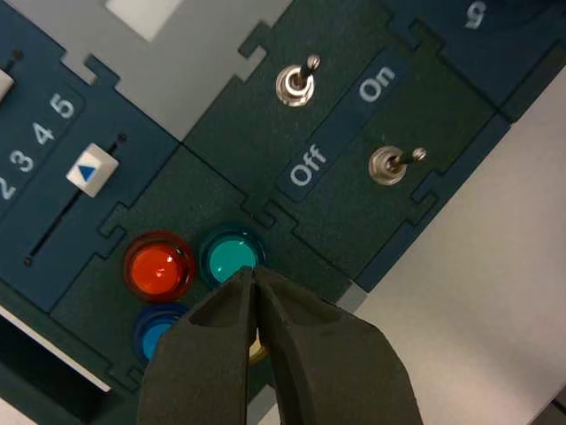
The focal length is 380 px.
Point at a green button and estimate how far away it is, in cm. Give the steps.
Position in the image: (233, 252)
Opposite edges: (209, 267), (251, 247)
Size in pixels = sqrt((251 - 209)^2 + (267 - 247)^2) = 47 px
Actual size: about 2.0 cm
Depth = focal length * actual size / size in pixels = 380 * 2.0 / 47 = 16.2 cm
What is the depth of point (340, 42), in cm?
16.5
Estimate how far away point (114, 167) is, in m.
0.164
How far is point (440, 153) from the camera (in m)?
0.170
